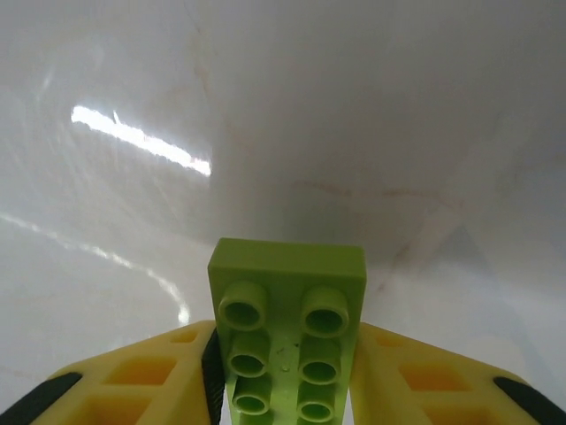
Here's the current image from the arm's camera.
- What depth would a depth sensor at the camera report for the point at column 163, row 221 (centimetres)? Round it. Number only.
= 11
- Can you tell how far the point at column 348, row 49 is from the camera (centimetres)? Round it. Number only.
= 8
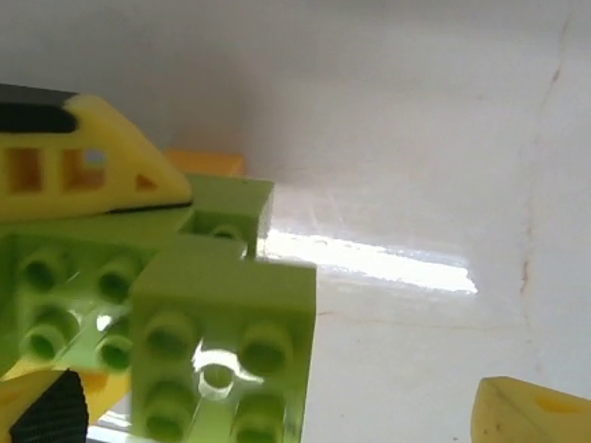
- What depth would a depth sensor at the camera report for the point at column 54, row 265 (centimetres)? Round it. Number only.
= 11
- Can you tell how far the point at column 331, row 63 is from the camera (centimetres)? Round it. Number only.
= 19
